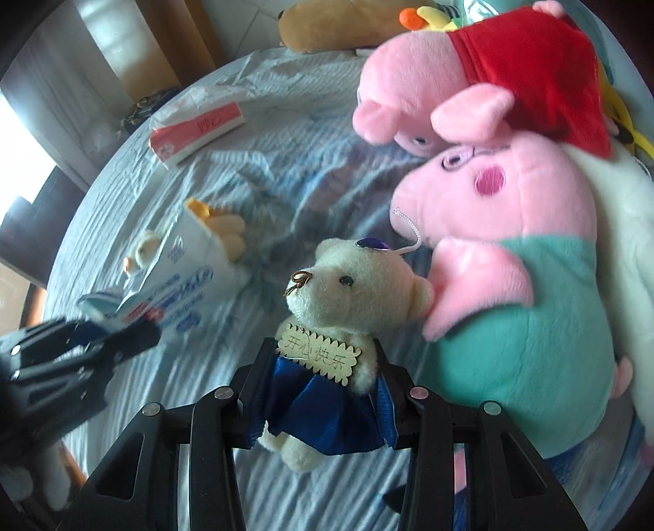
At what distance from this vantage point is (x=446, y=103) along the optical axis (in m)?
0.102

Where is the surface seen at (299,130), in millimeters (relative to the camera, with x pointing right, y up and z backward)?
(-24, 157, -232)

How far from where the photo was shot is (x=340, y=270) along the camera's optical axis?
96mm

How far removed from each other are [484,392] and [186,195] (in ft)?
0.929

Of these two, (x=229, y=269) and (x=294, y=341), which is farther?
(x=229, y=269)

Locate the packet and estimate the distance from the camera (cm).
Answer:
[179,278], 12.5 cm

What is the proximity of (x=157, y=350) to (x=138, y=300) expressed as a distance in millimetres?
73

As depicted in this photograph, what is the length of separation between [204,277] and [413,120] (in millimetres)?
159

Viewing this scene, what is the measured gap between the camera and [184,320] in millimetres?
146

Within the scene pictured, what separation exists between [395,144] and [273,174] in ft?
0.376

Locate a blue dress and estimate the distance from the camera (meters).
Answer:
(324, 410), 0.082 meters

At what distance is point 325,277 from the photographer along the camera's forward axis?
0.093 metres

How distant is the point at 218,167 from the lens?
0.758 feet

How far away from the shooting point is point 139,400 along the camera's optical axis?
0.489ft

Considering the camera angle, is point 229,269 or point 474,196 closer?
point 474,196

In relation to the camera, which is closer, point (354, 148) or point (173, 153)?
point (354, 148)

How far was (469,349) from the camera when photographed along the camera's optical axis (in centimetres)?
8.0

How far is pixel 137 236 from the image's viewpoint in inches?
8.64

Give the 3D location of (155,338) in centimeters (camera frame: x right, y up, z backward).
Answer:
(-10.3, -3.6, -12.8)
